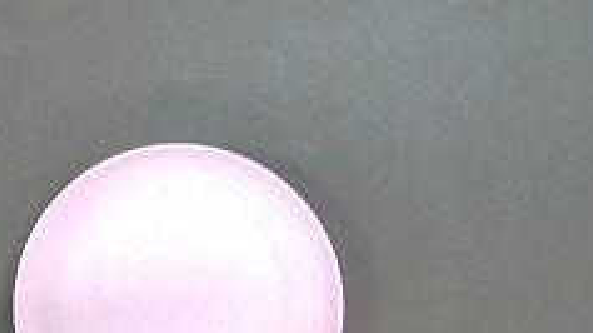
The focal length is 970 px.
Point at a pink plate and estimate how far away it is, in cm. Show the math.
Position in the image: (178, 306)
Endpoints: (13, 307), (344, 307)
Apparent size = 344 - 13 = 331 px
True size ~ 19.6 cm
Distance from the camera = focal length * true size / apparent size = 970 * 19.6 / 331 = 57.4 cm
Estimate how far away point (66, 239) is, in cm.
58.1
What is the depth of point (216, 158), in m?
0.579
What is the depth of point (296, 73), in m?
0.592
